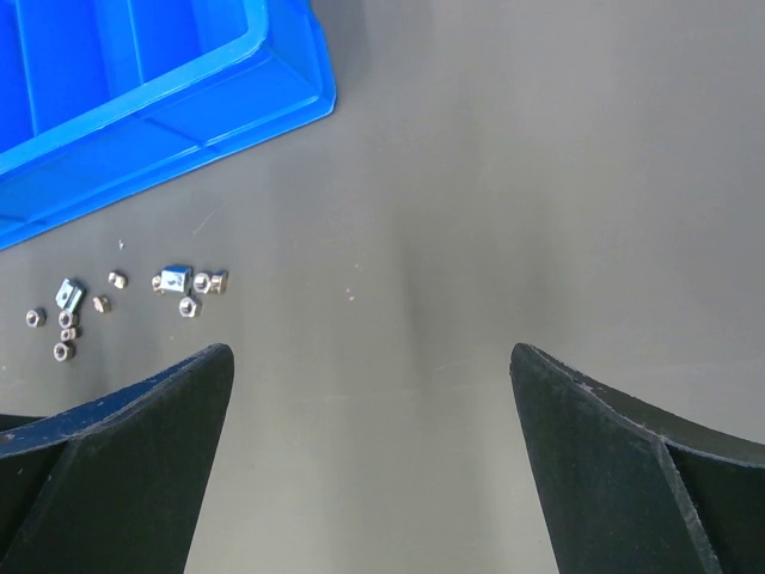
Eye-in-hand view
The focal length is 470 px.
The blue tray located at [155, 84] gets reached by a sideways scan starting at the image centre if the scan goes which way, left or right?
left
After the wrist spins the camera 360 degrees about its viewing axis, where does the blue tray located at [155, 84] appear, right or left?
left
